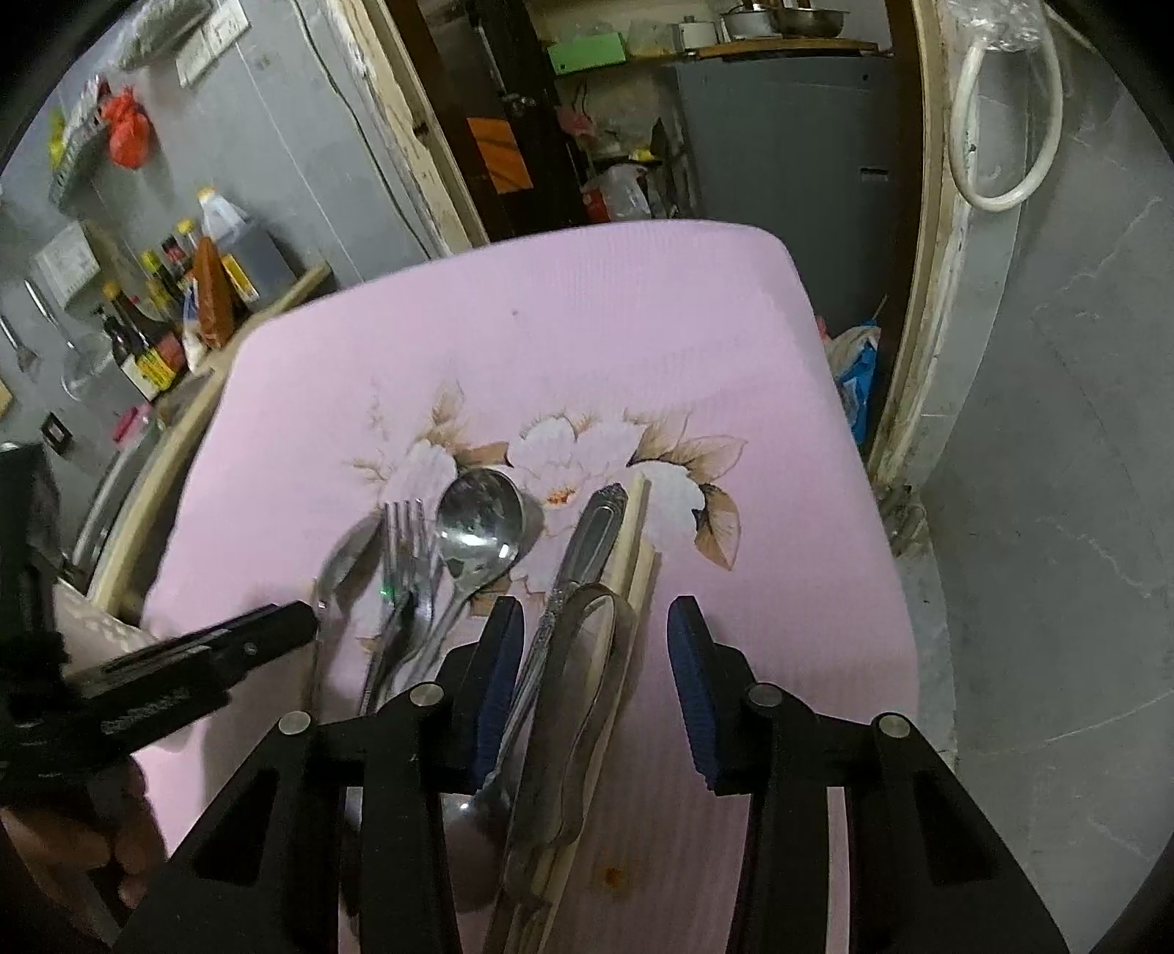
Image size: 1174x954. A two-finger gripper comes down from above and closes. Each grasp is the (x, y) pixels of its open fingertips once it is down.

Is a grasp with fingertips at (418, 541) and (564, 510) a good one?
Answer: Yes

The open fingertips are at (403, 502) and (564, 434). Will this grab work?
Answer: No

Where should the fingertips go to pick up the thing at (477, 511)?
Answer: [[425, 580], [542, 480]]

